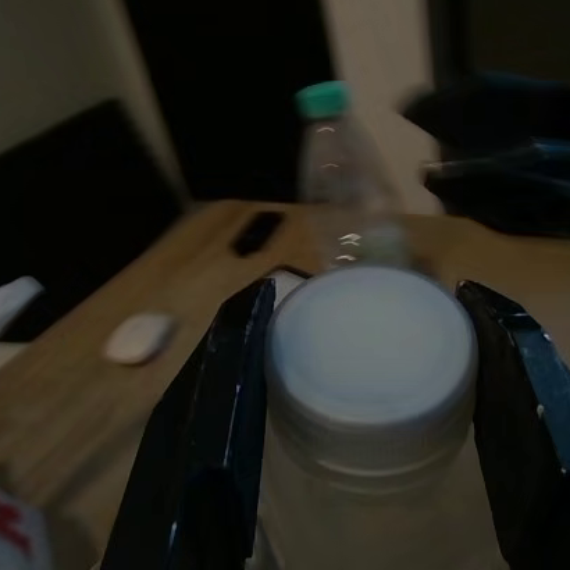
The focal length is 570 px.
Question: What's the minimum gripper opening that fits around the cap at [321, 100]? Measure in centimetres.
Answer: 2.3

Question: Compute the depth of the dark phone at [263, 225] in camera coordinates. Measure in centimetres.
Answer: 66.6

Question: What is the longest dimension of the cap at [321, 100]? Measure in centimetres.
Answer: 3.3

